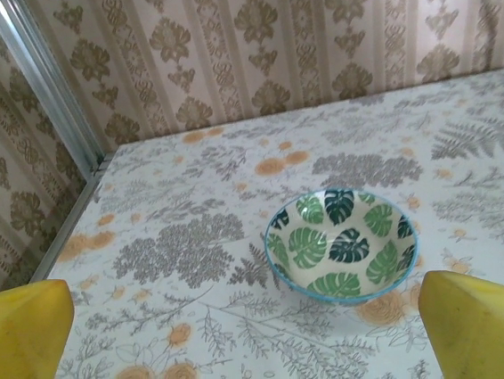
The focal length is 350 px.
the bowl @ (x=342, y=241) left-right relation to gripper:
right
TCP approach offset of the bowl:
20.3cm
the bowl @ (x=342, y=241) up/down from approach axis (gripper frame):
14.2cm down
